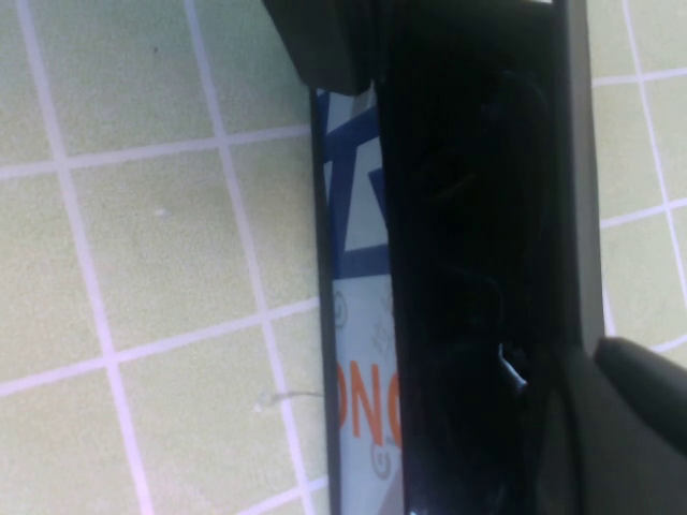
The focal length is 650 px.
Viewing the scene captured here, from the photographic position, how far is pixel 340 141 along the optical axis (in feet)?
0.551

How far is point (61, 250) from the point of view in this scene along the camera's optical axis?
15.9 centimetres

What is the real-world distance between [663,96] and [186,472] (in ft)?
0.690

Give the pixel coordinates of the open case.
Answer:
[586,193]

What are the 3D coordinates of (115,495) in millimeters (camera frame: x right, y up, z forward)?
(-55, -55, 161)

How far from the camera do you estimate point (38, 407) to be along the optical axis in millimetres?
155

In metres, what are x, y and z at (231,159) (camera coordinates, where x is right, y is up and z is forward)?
(-0.030, 0.031, 0.178)

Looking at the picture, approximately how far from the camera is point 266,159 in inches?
7.19

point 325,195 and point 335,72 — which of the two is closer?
point 335,72

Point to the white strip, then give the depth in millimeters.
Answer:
[360, 267], 156 millimeters

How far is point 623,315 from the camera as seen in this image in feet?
0.738

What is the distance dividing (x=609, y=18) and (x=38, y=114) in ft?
0.632

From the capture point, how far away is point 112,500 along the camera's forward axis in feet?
0.526

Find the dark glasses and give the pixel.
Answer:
(473, 290)

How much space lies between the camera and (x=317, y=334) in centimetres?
18.6

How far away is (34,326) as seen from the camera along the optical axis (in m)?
0.156

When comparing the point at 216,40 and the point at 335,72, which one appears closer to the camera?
the point at 335,72

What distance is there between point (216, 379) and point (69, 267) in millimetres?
46

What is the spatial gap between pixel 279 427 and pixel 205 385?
24 mm

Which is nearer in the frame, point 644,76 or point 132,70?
point 132,70
